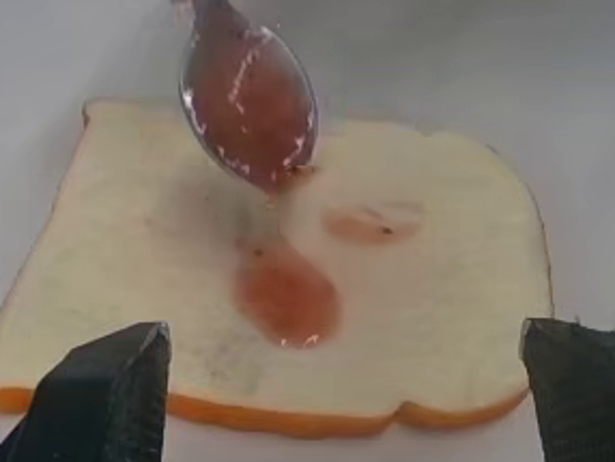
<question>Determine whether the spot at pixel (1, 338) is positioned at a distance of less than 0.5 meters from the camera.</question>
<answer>Yes</answer>
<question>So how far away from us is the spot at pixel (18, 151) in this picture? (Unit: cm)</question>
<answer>Approximately 27.5 centimeters.</answer>
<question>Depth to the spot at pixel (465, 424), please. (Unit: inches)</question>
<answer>I'd say 7.8 inches.</answer>
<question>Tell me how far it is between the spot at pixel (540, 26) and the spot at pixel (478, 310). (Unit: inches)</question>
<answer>Somewhere around 6.0 inches.</answer>
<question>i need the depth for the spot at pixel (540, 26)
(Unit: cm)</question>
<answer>32.4 centimeters or so.</answer>
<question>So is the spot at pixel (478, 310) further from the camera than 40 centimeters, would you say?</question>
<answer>No</answer>
